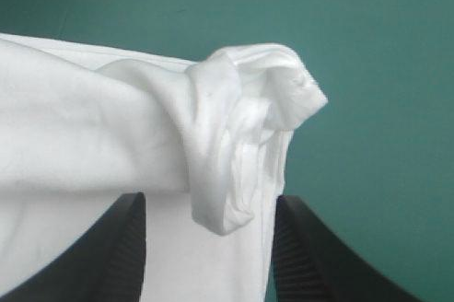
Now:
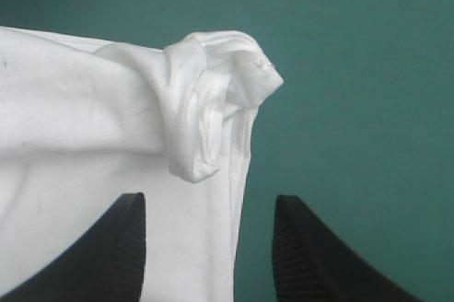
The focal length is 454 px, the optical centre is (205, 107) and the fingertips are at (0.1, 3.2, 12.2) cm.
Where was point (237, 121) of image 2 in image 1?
[270, 146]
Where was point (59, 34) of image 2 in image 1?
[58, 41]
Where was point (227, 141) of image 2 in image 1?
[258, 169]
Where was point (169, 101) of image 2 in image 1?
[196, 143]
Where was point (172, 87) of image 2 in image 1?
[200, 125]
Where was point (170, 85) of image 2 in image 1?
[198, 122]
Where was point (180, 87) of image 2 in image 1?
[210, 125]
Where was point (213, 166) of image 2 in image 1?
[246, 213]
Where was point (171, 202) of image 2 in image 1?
[192, 243]
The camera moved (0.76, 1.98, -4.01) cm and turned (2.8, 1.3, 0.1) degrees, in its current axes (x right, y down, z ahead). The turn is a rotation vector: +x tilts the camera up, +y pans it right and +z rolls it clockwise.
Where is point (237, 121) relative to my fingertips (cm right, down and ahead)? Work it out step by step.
Same point in image 1: (270, 146)
Lens distortion: small
Without the rotation = (270, 146) rotated by (-2.8, -1.3, -0.1) degrees = (260, 168)
Parallax in y = 168 - 121 = 47 px
Pixels from centre = 168 - 107 = 61 px
Depth = (focal length * move down - pixels from centre * move ahead) / parallax = (454 * 1.98 - 61 * (-4.01)) / 47 = (898.92 - (-244.61)) / 47 = 1143.53 / 47 = 24.3 cm
Right of the camera = (x - centre x) * depth / focal length = (237 - 205) * 24.3 / 454 = 1.7 cm
Down from the camera = (y - centre y) * depth / focal length = (121 - 107) * 24.3 / 454 = 0.7 cm
From the fingertips = (right, down, depth) - fingertips = (1.7, 0.7, 24.3) - (0.1, 3.2, 12.2) = (1.6, -2.5, 12.1) cm
Between the fingers? no
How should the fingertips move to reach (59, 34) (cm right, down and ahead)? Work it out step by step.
Same point in image 1: (58, 41)
Lens distortion: small
Without the rotation = (58, 41) rotated by (-2.8, -1.3, -0.1) degrees = (47, 63)
Parallax in y = 63 - 34 = 29 px
Pixels from centre = 63 - 107 = -44 px
Depth = (focal length * move down - pixels from centre * move ahead) / parallax = (454 * 1.98 - (-44) * (-4.01)) / 29 = (898.92 - 176.44) / 29 = 722.48 / 29 = 24.9 cm
Right of the camera = (x - centre x) * depth / focal length = (59 - 205) * 24.9 / 454 = -8.0 cm
Down from the camera = (y - centre y) * depth / focal length = (34 - 107) * 24.9 / 454 = -4.0 cm
From the fingertips = (right, down, depth) - fingertips = (-8.0, -4.0, 24.9) - (0.1, 3.2, 12.2) = (-8.1, -7.2, 12.7) cm
Between the fingers? no
